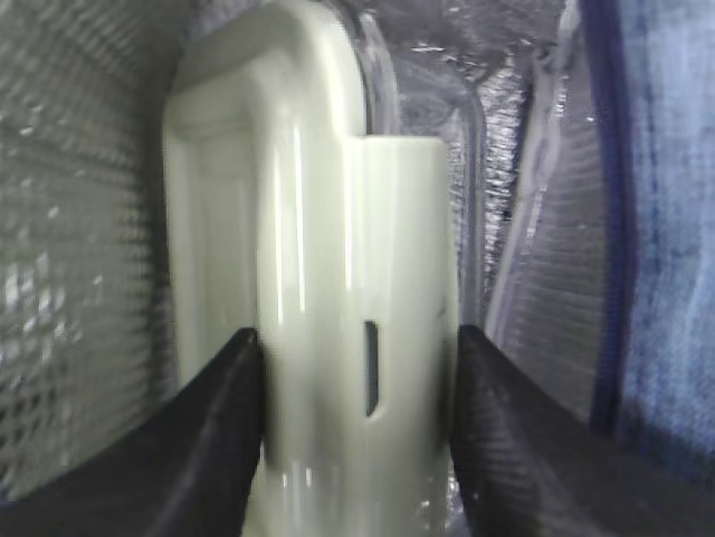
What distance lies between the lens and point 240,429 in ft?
0.306

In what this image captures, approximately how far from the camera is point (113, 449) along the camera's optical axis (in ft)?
0.241

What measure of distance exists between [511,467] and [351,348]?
0.030 metres

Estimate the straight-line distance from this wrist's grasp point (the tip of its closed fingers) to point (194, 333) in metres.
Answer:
0.047

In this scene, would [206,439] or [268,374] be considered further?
[268,374]

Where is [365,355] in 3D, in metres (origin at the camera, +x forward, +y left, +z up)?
(0.091, -0.001, -0.018)

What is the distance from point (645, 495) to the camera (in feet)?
0.205

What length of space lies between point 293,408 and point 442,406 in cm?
2.8

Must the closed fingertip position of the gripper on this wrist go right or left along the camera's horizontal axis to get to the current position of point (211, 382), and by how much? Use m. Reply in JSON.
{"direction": "left", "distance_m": 0.023}

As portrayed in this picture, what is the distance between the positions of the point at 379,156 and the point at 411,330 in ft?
0.097

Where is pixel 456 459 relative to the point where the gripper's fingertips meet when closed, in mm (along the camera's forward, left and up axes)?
(-13, -20, -16)

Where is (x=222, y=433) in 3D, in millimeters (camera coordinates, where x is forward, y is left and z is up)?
(82, 21, -28)

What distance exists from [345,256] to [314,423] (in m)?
0.030

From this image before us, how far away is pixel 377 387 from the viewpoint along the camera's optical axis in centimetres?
9.3

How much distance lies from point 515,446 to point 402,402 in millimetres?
23

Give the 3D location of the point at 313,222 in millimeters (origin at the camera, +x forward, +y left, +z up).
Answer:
(92, 8, 4)

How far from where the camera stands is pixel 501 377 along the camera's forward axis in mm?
93

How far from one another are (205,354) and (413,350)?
0.068 m

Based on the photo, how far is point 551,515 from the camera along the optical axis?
6.2 cm

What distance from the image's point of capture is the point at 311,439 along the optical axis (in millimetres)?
97

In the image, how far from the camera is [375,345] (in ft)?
0.301

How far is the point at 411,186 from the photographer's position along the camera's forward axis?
3.61 inches

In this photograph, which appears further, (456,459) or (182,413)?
(456,459)
